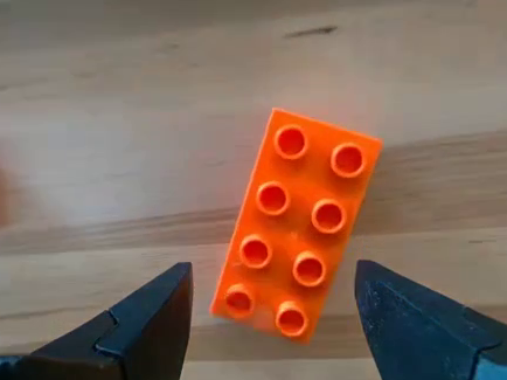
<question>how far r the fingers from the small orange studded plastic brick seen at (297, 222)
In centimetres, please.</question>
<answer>roughly 1.6 cm</answer>
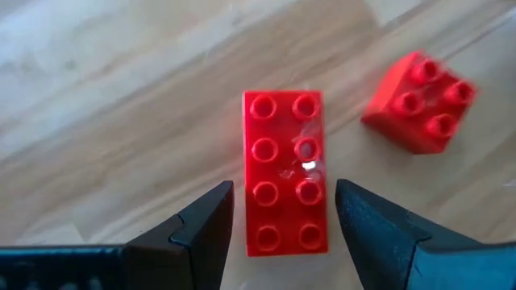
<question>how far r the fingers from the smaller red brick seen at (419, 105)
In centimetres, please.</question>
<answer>roughly 6.4 cm</answer>
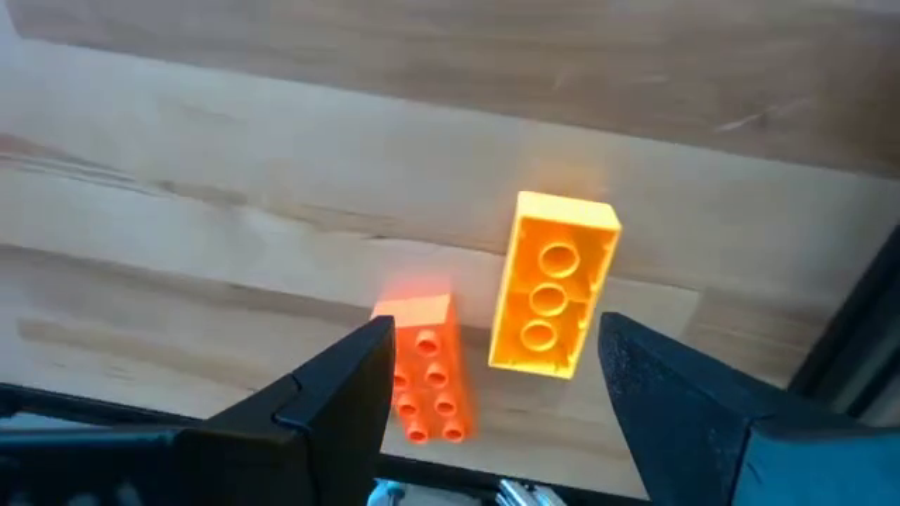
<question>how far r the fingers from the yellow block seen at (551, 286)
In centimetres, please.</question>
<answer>roughly 4.7 cm</answer>
